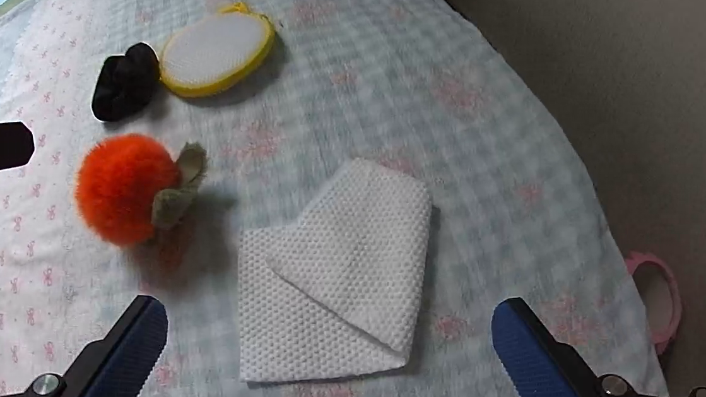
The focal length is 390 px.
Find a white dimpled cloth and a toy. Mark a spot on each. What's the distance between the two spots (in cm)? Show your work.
White dimpled cloth: at (330, 284), depth ≈ 21.9 cm
Toy: at (130, 194), depth ≈ 21.0 cm
Gap across the image ≈ 13.0 cm
Depth gap = 21.9 - 21.0 = 0.9 cm
Total distance = √(gap across the image² + depth gap²) = √(13.0² + 0.9²) = 13.0 cm
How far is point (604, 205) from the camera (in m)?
0.406
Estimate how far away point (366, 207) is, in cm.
24.4
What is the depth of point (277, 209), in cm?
25.8
